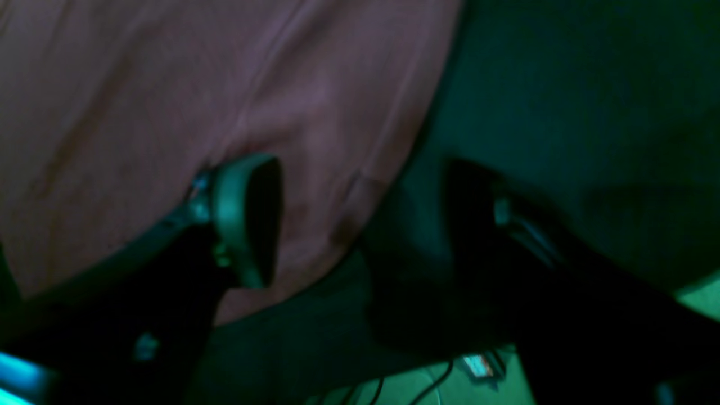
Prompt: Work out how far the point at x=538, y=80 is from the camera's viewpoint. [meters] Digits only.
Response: 0.111

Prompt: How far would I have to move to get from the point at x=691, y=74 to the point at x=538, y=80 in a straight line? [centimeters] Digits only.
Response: 4.2

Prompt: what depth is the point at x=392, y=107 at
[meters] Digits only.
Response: 0.134

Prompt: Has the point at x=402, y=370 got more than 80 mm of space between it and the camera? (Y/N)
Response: Y

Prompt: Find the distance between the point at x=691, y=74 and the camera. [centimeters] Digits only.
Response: 9.3

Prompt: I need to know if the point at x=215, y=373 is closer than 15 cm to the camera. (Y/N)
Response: N

